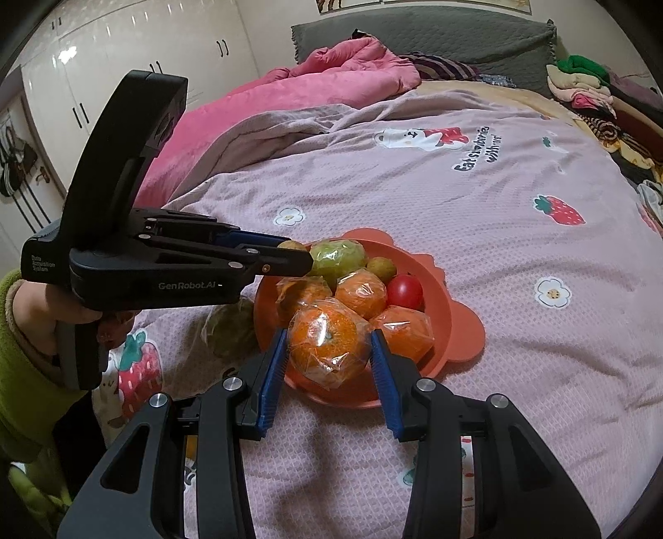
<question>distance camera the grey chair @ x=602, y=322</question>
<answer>The camera can't see the grey chair from here.</answer>
<question>Tell me the width of the wrapped orange @ x=325, y=341 in the real world.</question>
<answer>Roughly 39mm.</answer>
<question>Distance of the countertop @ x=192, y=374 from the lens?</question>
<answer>I can't see the countertop here.</answer>
<question>Locate a pink quilt and estimate the distance from the camera (millimetres).</question>
<answer>x=289, y=95, 466mm</answer>
